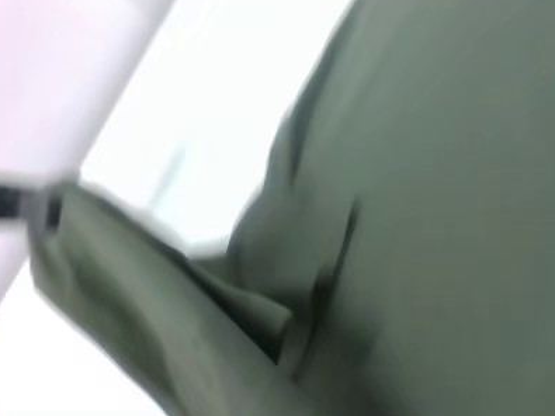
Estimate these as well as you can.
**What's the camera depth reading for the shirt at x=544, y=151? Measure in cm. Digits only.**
40.0

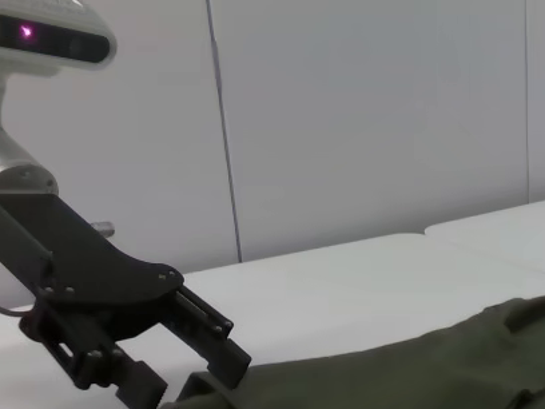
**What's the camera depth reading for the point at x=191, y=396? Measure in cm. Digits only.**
50.9

